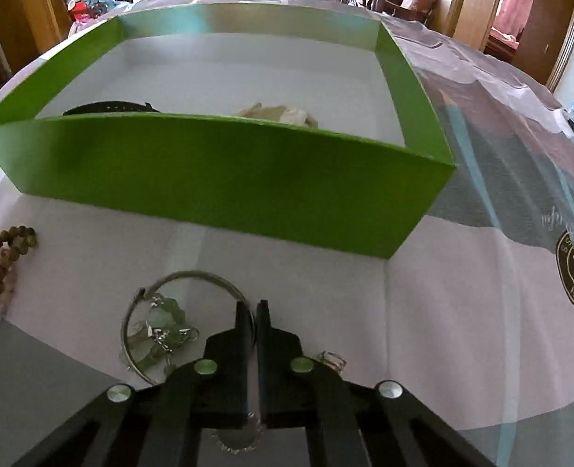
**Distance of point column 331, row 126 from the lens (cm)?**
21 cm, roughly.

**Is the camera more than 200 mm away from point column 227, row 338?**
no

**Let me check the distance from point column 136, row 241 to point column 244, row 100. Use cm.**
Approximately 15 cm.

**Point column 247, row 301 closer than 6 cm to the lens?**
no

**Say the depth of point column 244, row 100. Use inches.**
The depth is 9 in.

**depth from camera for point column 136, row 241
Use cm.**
It's about 14 cm away.

